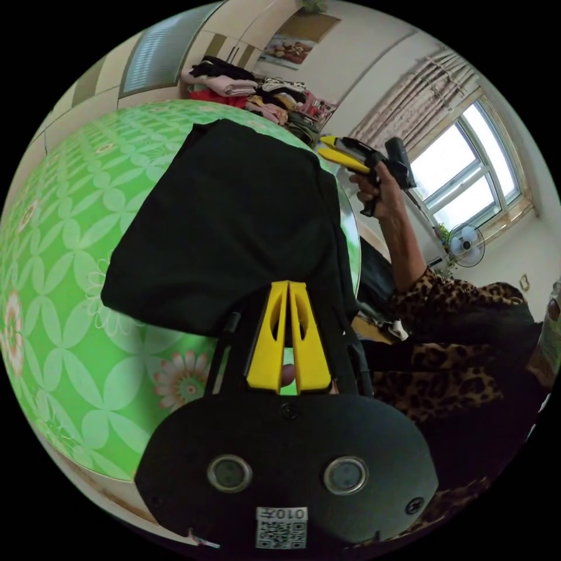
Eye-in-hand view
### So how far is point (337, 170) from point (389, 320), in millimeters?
1381 millimeters.

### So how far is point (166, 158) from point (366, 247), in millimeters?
716 millimeters.

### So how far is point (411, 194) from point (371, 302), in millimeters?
1914 millimeters.

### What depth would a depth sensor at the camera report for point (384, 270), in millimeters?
645 millimeters.

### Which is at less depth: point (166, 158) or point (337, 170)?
Point (166, 158).

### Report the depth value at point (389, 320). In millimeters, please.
635 millimeters.

